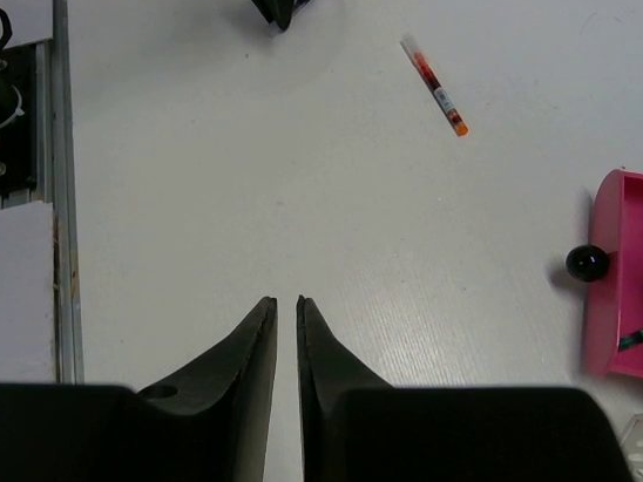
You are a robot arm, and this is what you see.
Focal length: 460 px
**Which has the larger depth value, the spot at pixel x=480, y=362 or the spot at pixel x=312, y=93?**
spot at pixel x=312, y=93

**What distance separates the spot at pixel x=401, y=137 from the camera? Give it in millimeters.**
475

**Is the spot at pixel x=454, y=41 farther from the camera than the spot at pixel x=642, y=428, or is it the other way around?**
spot at pixel x=454, y=41

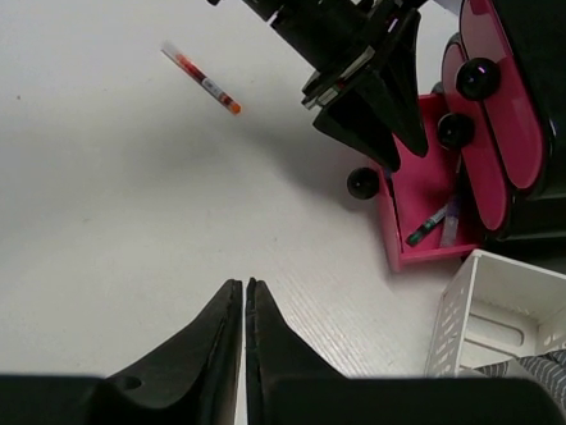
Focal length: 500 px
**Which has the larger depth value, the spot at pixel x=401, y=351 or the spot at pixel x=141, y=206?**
spot at pixel x=141, y=206

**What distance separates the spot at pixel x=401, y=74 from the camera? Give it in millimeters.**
404

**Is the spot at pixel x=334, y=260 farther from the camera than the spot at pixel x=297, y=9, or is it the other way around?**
spot at pixel x=334, y=260

